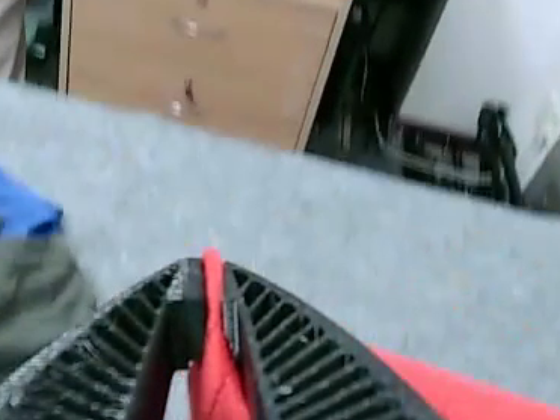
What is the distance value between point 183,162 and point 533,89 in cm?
112.9

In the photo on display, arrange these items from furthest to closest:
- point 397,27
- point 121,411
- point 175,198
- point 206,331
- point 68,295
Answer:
point 397,27 → point 175,198 → point 68,295 → point 206,331 → point 121,411

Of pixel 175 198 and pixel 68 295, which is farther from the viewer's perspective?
pixel 175 198

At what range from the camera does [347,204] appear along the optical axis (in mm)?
606

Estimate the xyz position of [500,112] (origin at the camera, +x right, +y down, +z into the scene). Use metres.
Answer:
(0.523, -0.233, 1.659)

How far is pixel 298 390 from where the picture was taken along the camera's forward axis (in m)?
0.10

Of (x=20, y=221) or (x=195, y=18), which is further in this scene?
(x=195, y=18)

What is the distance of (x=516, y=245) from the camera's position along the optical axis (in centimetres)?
60.5

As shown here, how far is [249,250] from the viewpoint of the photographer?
54.8cm

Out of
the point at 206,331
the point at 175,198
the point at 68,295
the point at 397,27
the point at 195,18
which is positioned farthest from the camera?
the point at 397,27

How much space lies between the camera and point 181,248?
1.757 ft

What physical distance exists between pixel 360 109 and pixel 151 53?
67.1 cm

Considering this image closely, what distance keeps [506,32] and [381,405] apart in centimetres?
171.1

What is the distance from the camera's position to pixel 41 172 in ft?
1.87

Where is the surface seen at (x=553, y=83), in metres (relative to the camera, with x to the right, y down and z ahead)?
(0.561, -0.261, 1.439)

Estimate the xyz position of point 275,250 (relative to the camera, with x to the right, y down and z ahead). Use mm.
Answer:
(-4, 32, 553)

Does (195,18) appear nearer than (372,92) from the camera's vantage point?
Yes

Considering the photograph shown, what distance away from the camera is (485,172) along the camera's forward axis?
1.71 metres

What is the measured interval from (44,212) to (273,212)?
0.613ft

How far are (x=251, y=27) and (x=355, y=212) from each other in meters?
0.81

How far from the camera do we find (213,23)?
1.31 meters

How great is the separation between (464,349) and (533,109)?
3.680 feet

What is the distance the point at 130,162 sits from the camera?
1.962ft
